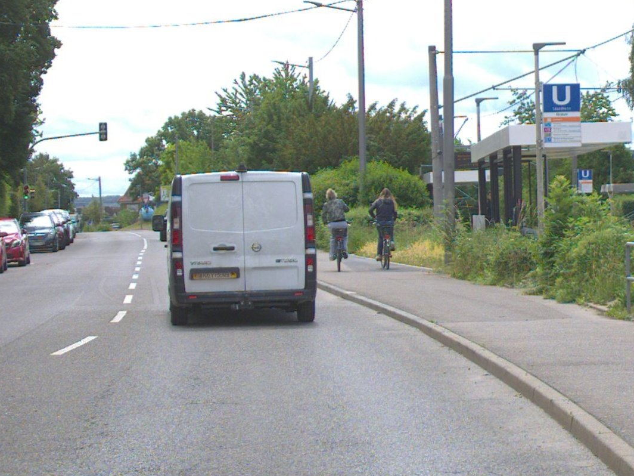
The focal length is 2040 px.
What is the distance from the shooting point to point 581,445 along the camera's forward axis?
1247 centimetres

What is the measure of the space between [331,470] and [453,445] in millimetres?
1292

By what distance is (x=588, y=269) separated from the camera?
99.2 feet

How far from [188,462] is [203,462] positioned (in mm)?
96

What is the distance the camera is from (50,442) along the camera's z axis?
42.7 feet

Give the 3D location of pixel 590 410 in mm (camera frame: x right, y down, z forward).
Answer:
(1813, 1133, 13464)

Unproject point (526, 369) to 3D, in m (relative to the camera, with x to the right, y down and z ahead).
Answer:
(1.72, 1.07, 16.75)

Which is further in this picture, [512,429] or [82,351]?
[82,351]

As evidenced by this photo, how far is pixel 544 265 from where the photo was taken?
116 feet

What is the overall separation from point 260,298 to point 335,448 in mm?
12358

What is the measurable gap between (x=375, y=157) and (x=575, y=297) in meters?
49.6

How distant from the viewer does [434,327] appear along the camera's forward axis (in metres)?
24.3

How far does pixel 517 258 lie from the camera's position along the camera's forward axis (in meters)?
36.8

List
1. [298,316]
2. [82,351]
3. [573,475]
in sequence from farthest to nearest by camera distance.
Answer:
1. [298,316]
2. [82,351]
3. [573,475]

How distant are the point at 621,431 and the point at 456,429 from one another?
164cm

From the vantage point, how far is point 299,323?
25719mm

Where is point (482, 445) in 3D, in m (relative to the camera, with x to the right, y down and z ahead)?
(1.01, 1.26, 12.51)

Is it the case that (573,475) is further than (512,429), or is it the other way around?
(512,429)

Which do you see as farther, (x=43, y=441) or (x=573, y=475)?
(x=43, y=441)

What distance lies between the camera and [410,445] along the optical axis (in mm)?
12602

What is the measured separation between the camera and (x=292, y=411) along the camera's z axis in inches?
582

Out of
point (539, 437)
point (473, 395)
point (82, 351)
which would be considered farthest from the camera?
point (82, 351)

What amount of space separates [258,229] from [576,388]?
10455 mm
